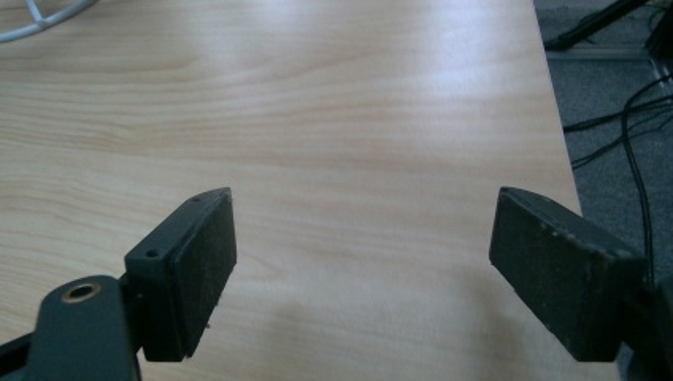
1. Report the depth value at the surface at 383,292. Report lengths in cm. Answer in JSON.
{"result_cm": 11.7}
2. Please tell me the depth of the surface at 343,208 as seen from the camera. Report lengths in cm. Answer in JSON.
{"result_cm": 13.8}
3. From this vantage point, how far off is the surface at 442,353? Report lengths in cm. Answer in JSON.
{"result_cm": 10.5}
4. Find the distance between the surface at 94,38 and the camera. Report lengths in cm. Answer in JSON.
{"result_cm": 25.9}
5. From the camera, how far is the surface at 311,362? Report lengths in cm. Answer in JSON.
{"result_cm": 10.8}
